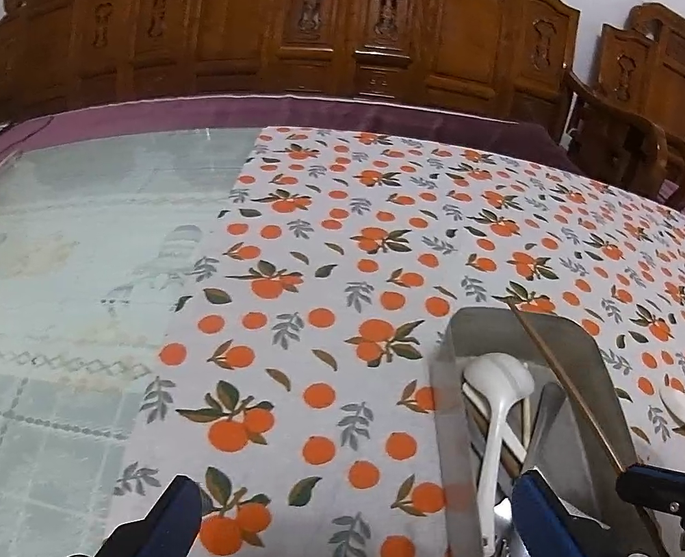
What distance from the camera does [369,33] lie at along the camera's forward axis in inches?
44.02

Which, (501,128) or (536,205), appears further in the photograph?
(501,128)

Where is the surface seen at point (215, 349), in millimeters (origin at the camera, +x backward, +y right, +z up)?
(-306, -97, -52)

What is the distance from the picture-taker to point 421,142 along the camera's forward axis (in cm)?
65.6

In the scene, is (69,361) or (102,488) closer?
(102,488)

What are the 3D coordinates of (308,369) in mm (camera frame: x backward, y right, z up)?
(-300, -25, -66)

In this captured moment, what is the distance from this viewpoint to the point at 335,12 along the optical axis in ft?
3.581

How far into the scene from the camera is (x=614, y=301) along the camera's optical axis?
0.401m

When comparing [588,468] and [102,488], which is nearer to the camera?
[102,488]

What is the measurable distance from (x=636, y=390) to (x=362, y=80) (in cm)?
113.5

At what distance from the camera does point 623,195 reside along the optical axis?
2.149ft

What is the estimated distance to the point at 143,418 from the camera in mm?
254

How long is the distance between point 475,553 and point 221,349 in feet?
0.741

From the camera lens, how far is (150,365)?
0.294 metres

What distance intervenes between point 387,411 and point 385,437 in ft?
0.068

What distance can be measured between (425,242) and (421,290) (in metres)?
0.079

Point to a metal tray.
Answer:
(458, 343)

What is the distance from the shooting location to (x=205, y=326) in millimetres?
324
